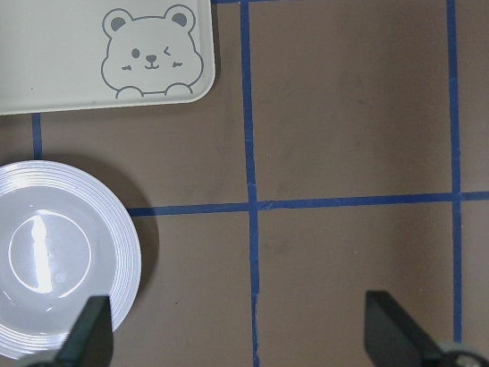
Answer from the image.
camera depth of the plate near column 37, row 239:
47.5 centimeters
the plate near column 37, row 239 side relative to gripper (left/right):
left
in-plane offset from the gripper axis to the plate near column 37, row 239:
left 20.6 centimeters; down 7.1 centimeters
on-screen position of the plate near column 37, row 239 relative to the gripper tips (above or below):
above
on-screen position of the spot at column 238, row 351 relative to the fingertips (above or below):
below
